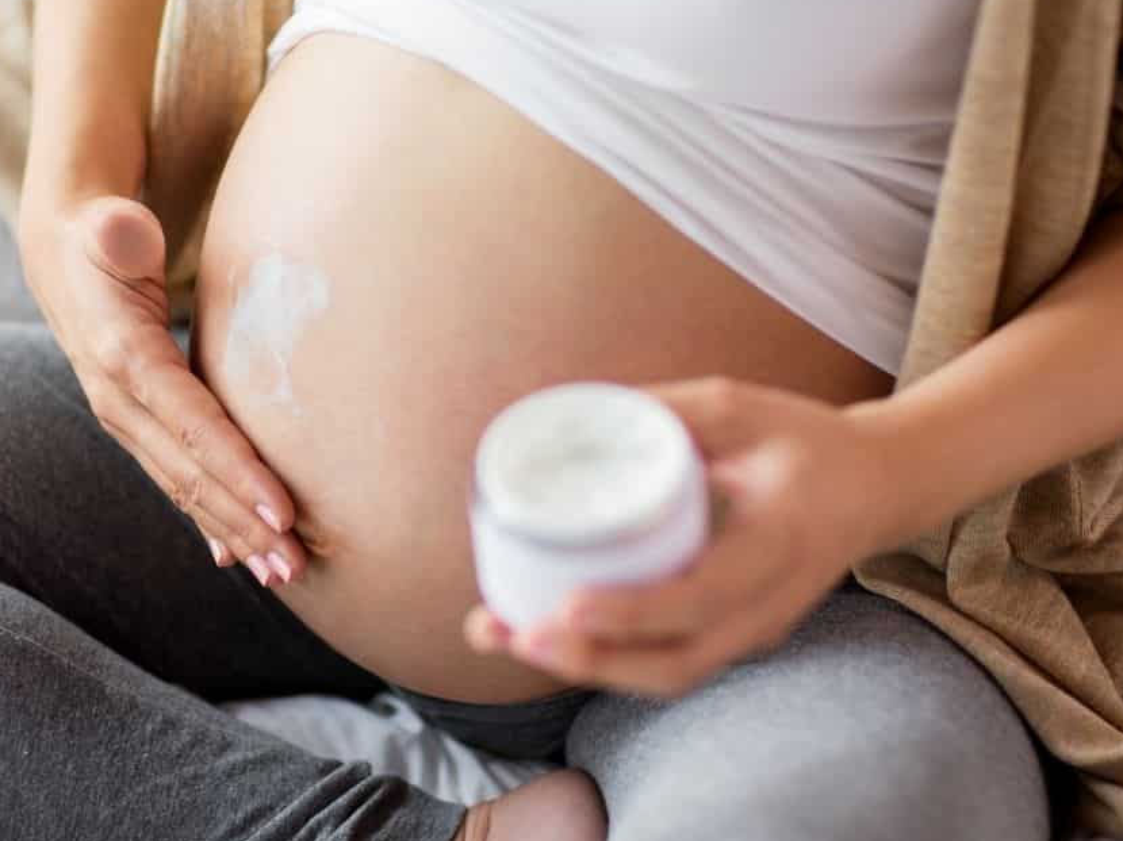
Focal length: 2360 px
the white cream jar at pixel 583,495 width estimate (m):
0.073
viewer distance to the white cream jar at pixel 583,495 (m):
0.689
